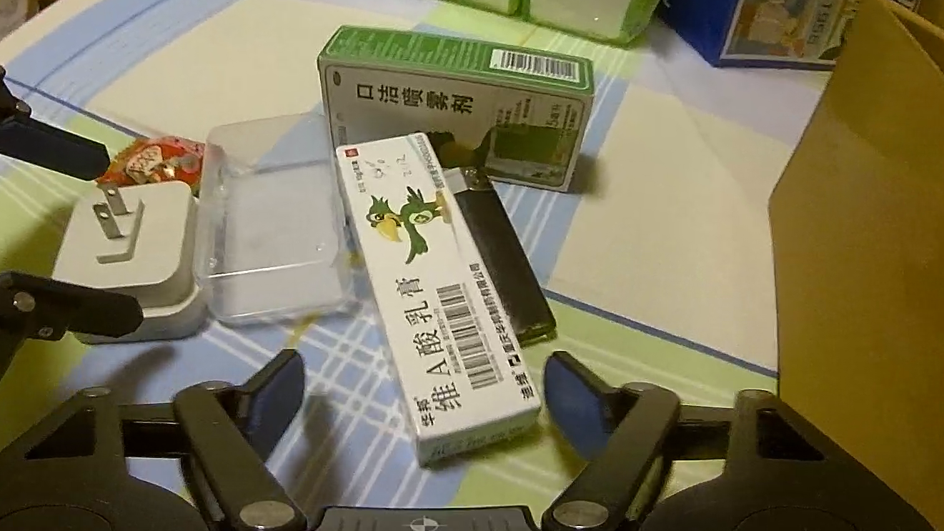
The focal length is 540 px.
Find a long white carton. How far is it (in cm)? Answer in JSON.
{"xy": [466, 381], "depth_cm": 15.3}
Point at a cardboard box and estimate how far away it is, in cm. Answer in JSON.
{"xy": [505, 110], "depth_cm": 21.7}
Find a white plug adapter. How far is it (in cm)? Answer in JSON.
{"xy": [128, 239], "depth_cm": 18.1}
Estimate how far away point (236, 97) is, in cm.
29.1
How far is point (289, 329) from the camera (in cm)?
19.5
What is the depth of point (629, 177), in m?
0.254
